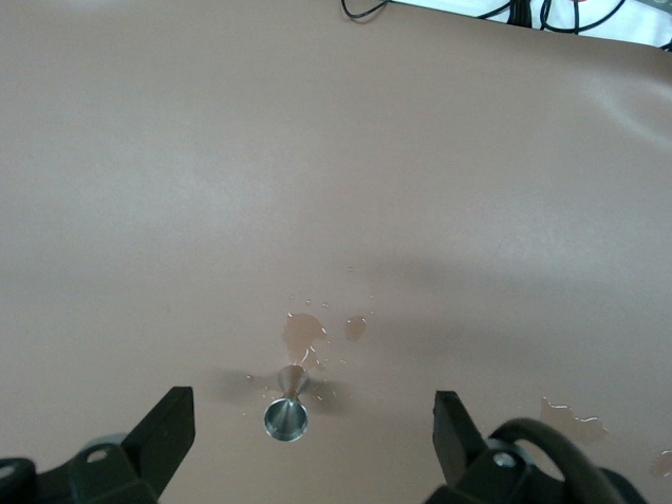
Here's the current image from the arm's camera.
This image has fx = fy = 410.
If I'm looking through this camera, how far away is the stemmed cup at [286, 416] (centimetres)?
44.2

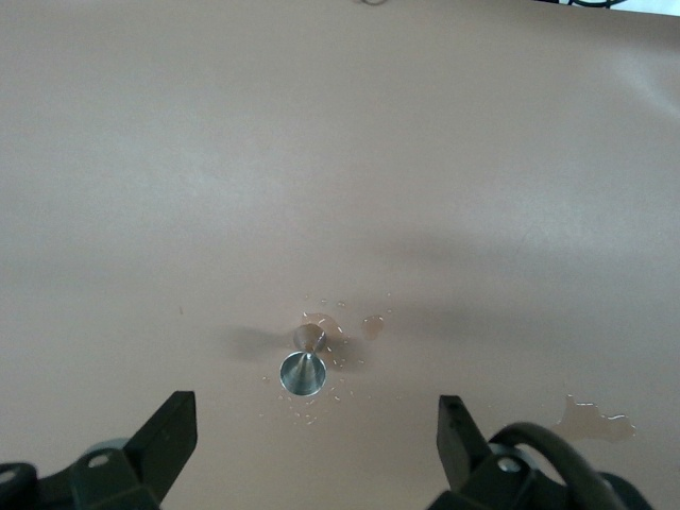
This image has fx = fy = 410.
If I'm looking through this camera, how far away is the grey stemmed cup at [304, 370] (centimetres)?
42.3

